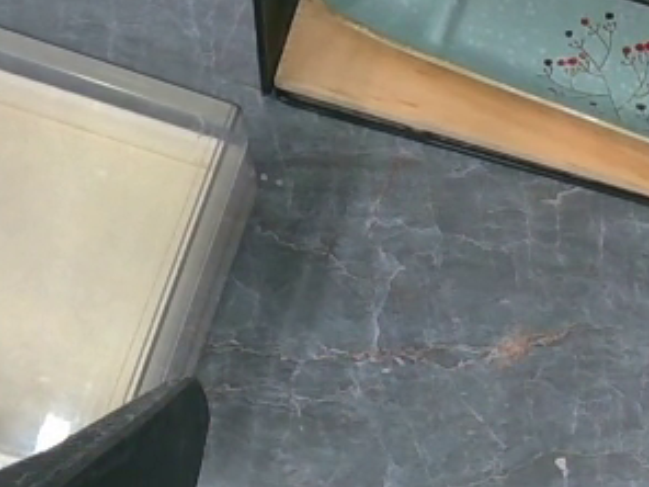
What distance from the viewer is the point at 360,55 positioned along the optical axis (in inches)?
15.55

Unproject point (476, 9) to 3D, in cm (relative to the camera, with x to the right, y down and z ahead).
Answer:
(6.9, -10.5, 38.4)

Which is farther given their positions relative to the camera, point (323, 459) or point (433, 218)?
point (433, 218)

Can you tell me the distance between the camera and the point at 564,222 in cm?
39.3

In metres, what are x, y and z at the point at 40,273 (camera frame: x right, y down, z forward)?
(-0.104, 0.011, 0.339)

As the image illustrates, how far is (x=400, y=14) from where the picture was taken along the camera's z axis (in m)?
0.383

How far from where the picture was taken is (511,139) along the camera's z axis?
38.8 centimetres

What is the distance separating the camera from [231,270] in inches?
15.25

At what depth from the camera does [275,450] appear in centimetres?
36.9

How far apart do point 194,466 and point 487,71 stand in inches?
10.65

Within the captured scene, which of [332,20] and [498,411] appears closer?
[498,411]

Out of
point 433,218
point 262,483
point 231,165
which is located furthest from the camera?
point 433,218

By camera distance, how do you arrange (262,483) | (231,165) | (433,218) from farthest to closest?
(433,218) > (262,483) > (231,165)

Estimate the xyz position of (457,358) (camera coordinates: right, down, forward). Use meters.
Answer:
(0.060, 0.052, 0.378)

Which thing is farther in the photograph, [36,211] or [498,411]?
[498,411]

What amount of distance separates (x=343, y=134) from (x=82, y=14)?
0.130m

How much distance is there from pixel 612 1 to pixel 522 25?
48 mm

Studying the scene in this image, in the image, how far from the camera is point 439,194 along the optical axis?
395mm

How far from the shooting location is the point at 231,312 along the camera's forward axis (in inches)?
15.06

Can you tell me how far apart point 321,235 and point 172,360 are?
0.364ft

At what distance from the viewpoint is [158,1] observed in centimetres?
41.5

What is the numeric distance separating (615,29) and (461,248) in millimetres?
126

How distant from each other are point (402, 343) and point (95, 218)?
137 millimetres
